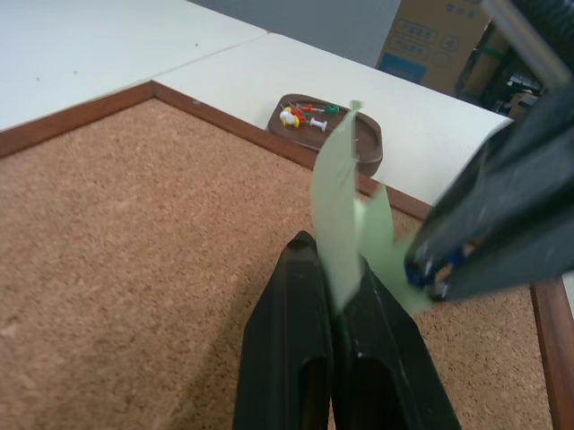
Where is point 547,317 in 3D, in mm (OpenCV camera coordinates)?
(125, 48, 167)

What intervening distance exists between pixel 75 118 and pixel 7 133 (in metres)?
0.034

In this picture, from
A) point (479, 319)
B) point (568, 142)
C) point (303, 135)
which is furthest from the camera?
point (303, 135)

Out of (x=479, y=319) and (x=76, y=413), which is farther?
(x=479, y=319)

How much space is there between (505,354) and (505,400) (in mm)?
22

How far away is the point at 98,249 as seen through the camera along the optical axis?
13.8 centimetres

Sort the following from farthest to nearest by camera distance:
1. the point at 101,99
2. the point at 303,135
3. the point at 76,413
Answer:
1. the point at 303,135
2. the point at 101,99
3. the point at 76,413

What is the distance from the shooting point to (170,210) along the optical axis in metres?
0.165

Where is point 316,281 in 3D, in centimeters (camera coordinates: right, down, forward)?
(0.6, 1.3, 7.2)

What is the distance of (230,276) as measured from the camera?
5.70 inches

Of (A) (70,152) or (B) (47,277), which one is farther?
(A) (70,152)

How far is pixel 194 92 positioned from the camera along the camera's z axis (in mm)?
272

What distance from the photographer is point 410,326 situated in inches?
2.58

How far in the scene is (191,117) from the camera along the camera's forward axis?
0.235 metres

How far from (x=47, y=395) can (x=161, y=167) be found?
0.119 meters

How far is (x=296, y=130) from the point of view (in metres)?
0.258

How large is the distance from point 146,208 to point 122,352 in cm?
7.1

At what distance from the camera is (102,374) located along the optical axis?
4.15 inches

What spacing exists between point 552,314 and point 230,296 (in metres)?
0.154

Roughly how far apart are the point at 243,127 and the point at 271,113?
0.178 feet

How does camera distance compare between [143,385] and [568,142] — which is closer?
[568,142]

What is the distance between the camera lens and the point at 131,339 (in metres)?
0.115

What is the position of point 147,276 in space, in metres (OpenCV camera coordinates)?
(-0.053, 0.023, 0.135)
